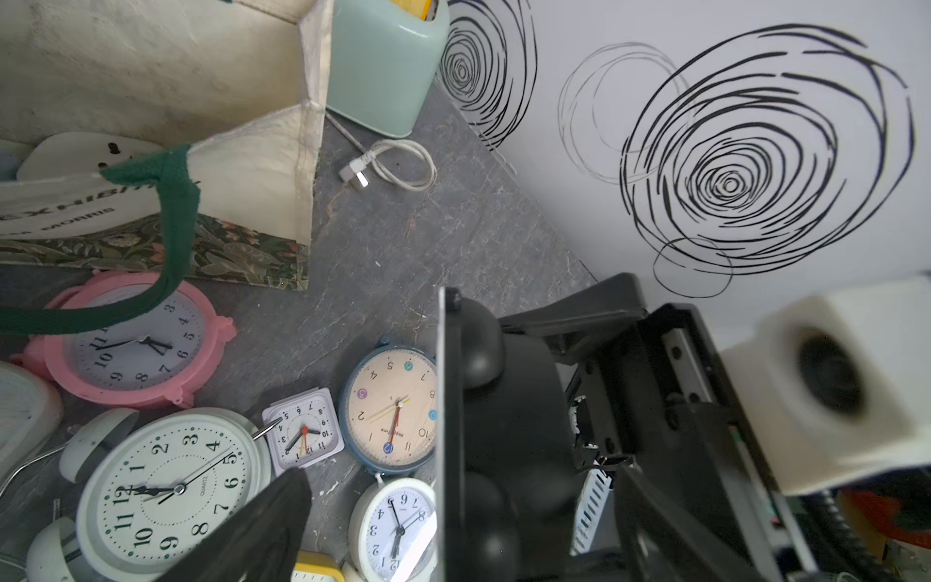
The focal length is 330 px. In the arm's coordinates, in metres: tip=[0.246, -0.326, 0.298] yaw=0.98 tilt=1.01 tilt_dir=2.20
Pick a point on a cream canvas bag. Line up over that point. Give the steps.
Cream canvas bag: at (151, 91)
Going straight down, the gripper lands at: (462, 478)
Offset right in the picture ≈ -0.192 m
Offset up in the picture ≈ 0.257 m
Picture right, in the arm's axes = (cos(yaw), sin(yaw)) = (cos(0.98), sin(0.98)) = (0.557, 0.830)
Picture up, in the arm's axes = (-sin(yaw), cos(yaw)) = (-0.830, 0.557)
Move = offset right × picture right + offset up × picture up = -0.192 × (0.557, 0.830) + 0.257 × (-0.830, 0.557) = (-0.320, -0.016) m
Target = tip + move = (0.246, -0.326) + (-0.320, -0.016) = (-0.074, -0.342) m
Distance to move = √((-0.320)² + (-0.016)²) = 0.320 m
Lined up before moving (within 0.02 m)? 0.320 ≥ 0.02, so no
